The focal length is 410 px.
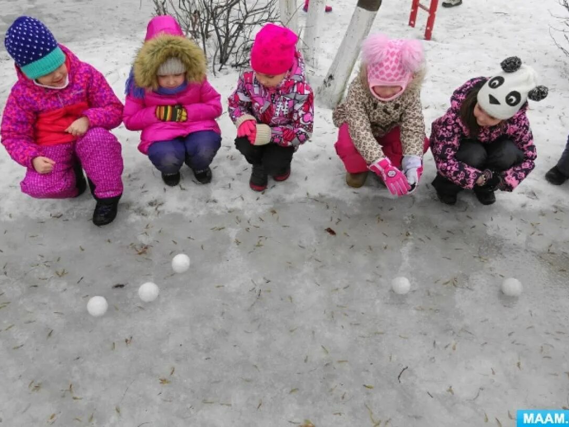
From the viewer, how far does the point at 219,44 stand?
210 inches

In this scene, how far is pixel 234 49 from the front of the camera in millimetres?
6078

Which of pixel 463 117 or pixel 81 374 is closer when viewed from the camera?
pixel 81 374

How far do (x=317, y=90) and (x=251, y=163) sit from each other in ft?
6.10

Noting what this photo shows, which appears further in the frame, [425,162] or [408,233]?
[425,162]

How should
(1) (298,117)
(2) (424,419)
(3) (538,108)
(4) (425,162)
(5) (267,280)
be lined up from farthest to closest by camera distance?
(3) (538,108)
(4) (425,162)
(1) (298,117)
(5) (267,280)
(2) (424,419)

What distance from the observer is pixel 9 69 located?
520 centimetres

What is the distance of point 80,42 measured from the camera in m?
6.21

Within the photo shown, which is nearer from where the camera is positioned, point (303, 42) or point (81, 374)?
point (81, 374)

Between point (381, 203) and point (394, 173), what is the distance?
553mm

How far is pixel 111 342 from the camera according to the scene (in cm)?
245

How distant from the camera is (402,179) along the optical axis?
3.02 meters

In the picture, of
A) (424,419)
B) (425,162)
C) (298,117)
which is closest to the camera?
(424,419)

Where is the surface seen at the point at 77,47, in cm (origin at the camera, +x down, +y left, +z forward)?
(-245, 307, 602)

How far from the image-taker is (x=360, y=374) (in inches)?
92.8

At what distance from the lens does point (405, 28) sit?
23.7ft

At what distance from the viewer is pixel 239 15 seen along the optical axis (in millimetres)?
6976

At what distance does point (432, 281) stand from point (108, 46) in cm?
565

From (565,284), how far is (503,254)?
42 centimetres

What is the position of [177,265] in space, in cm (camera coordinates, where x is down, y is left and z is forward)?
(37, 75, 286)

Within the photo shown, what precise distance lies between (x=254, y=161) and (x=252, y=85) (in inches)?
25.2

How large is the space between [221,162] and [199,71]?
98 centimetres

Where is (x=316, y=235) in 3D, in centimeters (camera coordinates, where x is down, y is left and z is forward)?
(17, -25, 322)
